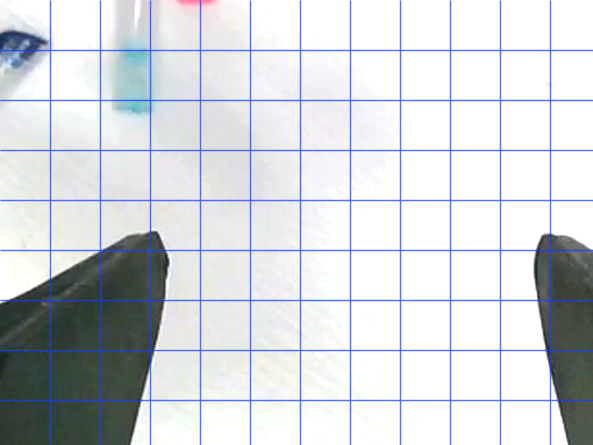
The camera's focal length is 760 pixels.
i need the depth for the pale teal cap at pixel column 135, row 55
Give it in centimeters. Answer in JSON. {"answer_cm": 24.7}
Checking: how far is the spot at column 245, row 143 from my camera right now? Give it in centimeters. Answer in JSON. {"answer_cm": 25.8}
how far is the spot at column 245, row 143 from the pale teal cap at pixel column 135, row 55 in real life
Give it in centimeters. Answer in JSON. {"answer_cm": 4.6}
